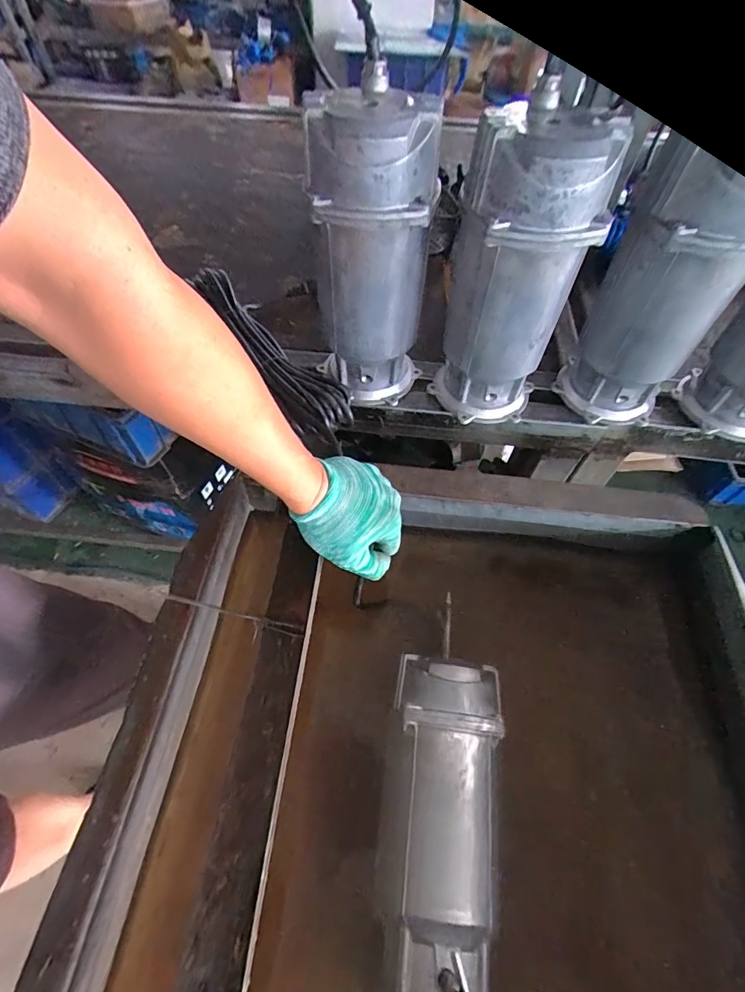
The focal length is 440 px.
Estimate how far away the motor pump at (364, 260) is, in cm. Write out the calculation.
Edges: (372, 74), (372, 406)
Actual size ≈ 37.2 cm
Size in pixels = 406 - 74 = 332 px
Distance = focal length · actual size / size in pixels = 440 · 37.2 / 332 = 49.3 cm
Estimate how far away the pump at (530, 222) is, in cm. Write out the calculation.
Edges: (563, 74), (474, 422)
Actual size ≈ 38.9 cm
Size in pixels = √((563 - 474)² + (422 - 74)²) = 359 px
Distance = focal length · actual size / size in pixels = 440 · 38.9 / 359 = 47.7 cm
